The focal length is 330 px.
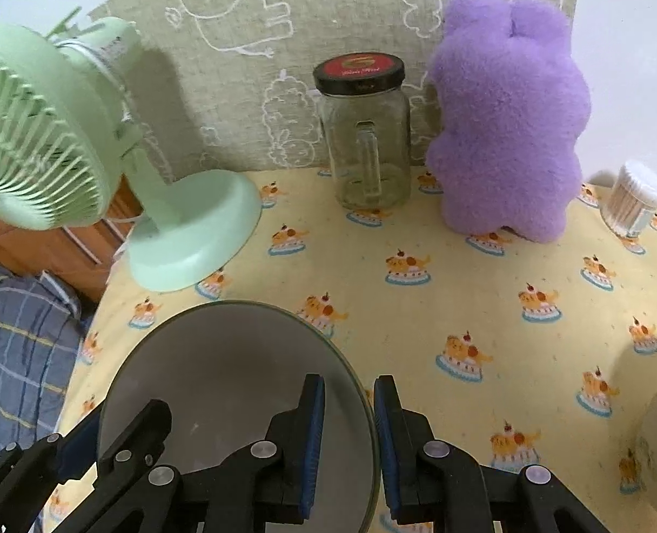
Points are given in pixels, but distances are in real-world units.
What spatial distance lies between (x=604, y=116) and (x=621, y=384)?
27.7 cm

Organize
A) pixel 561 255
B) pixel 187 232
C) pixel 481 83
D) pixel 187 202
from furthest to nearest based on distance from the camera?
1. pixel 187 202
2. pixel 187 232
3. pixel 561 255
4. pixel 481 83

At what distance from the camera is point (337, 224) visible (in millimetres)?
317

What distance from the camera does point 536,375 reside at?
0.651 ft

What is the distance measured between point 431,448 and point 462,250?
0.231m

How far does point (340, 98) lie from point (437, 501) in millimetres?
248

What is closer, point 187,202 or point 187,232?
point 187,232

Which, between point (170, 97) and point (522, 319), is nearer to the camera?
point (522, 319)

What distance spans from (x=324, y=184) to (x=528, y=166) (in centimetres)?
21.1

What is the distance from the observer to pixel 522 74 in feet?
0.599

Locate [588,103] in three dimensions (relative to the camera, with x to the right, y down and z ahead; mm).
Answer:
(202, -139, 182)

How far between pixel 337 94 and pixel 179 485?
0.807 ft

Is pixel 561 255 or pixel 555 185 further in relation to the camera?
pixel 561 255

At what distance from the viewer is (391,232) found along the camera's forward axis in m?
0.300

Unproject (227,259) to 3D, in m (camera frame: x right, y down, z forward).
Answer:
(-0.098, -0.008, 0.315)

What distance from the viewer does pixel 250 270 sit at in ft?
0.996

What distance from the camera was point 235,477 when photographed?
0.208 ft

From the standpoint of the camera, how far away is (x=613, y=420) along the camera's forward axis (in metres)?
0.160

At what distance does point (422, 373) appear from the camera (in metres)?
0.219

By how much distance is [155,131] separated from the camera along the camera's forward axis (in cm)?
36.7

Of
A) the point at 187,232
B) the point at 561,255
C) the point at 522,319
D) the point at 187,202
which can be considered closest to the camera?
the point at 522,319

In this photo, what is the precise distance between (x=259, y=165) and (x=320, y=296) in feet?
0.709

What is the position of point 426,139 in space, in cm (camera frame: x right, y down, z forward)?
(10.4, -14.1, 33.6)
